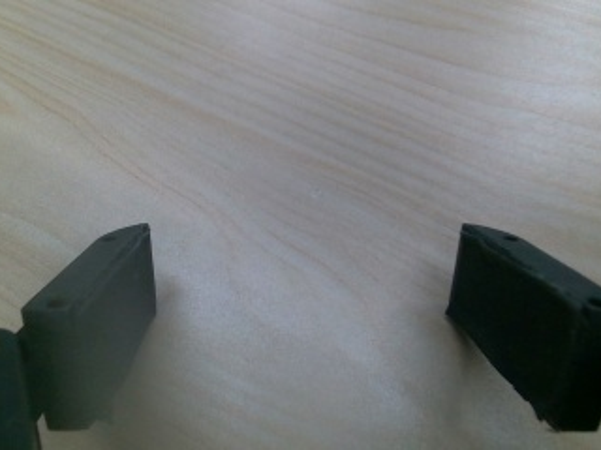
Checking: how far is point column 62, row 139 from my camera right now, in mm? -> 125
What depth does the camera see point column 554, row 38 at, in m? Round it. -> 0.16
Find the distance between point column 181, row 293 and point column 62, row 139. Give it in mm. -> 68
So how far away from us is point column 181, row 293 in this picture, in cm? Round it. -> 10
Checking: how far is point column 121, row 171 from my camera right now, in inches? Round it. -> 5
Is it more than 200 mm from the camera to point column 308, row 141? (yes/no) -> No
